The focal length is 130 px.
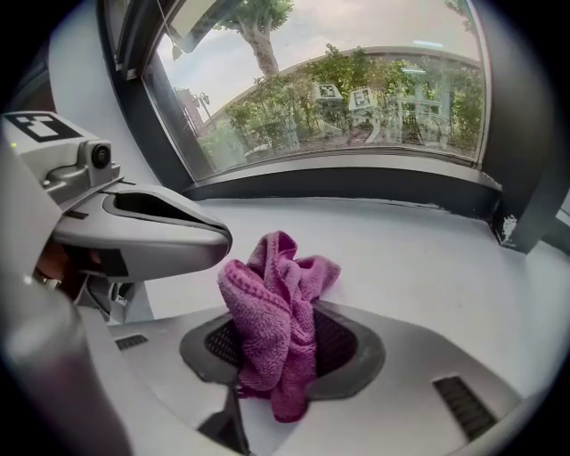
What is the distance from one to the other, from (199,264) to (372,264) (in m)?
0.145

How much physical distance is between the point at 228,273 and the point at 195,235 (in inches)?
1.10

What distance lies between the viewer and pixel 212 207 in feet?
1.226

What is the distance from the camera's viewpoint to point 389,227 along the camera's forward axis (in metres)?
0.135

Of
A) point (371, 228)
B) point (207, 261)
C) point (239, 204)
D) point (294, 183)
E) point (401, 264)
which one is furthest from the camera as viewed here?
point (239, 204)

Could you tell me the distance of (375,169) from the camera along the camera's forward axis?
0.457 feet

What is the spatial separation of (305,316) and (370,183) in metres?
0.173

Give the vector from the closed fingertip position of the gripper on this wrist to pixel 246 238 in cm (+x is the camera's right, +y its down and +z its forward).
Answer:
(-5.8, -4.1, 11.1)

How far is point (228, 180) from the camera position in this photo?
12.09 inches

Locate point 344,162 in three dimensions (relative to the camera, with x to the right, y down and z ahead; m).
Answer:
(0.085, -0.099, 0.172)

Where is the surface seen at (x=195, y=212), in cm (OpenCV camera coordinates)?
(-5.7, -1.2, 7.7)

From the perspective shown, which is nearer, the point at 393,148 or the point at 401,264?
the point at 401,264

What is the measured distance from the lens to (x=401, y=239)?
0.394 feet

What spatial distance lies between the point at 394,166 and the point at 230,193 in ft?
1.166

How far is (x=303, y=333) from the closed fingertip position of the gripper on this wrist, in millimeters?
45

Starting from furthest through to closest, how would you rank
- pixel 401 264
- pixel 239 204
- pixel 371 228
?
pixel 239 204 > pixel 371 228 > pixel 401 264

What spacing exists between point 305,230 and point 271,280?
11.7 centimetres

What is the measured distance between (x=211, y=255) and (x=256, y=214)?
19.2 centimetres

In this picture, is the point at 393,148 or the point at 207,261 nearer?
the point at 207,261

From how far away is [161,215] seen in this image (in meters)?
0.070

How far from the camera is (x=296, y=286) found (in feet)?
0.273

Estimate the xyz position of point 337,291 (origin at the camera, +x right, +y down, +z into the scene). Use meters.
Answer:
(0.049, 0.056, 0.114)

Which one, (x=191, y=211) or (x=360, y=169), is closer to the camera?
(x=191, y=211)

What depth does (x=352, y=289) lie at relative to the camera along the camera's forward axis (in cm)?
11.1

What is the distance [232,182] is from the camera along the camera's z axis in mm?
302

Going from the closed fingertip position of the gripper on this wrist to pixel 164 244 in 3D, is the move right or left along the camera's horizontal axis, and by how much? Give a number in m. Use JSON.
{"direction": "left", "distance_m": 0.049}

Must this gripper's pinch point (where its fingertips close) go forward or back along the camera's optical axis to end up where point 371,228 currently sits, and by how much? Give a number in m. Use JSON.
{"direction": "forward", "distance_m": 0.038}
